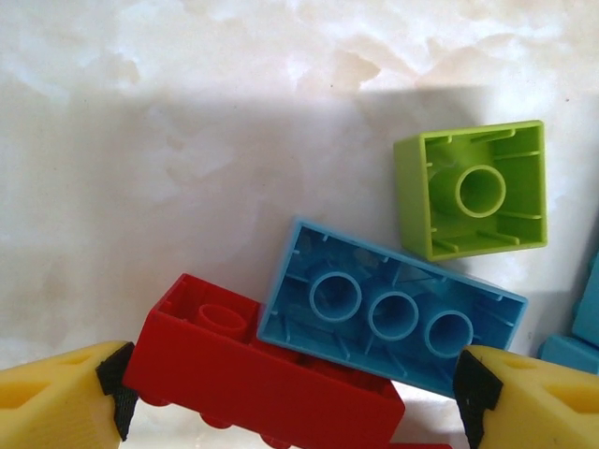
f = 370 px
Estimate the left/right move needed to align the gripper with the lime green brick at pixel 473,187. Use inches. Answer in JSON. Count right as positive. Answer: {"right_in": 1.9}
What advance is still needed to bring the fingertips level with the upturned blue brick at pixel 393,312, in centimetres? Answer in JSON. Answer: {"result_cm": 1.0}
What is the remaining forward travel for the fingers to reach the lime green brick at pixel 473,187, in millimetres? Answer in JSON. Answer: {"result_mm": 24}
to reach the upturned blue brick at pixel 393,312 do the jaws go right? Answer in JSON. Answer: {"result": true}
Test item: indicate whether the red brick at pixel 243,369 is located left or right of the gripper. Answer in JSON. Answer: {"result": "left"}
